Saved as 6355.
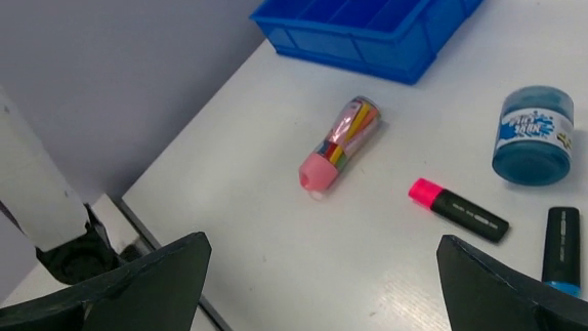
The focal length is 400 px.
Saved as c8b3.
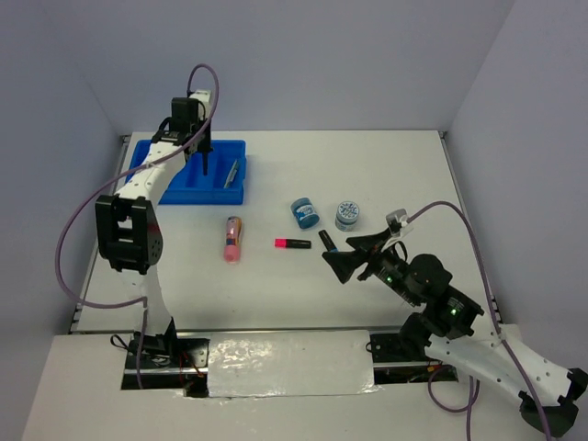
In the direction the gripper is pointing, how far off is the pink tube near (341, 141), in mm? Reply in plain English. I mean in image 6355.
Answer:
Something like 281 mm.
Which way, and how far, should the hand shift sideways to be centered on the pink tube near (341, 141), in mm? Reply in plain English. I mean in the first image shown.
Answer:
10 mm right or so.
